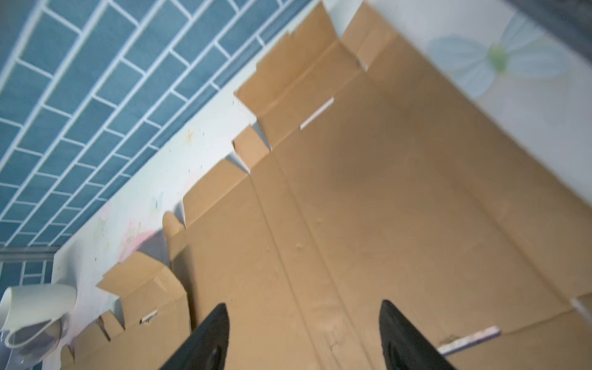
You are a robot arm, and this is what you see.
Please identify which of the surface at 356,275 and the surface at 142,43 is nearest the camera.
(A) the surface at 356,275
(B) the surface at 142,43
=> A
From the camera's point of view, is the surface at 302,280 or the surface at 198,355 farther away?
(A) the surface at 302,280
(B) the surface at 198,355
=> A
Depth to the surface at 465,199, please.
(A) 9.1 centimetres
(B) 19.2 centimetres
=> B
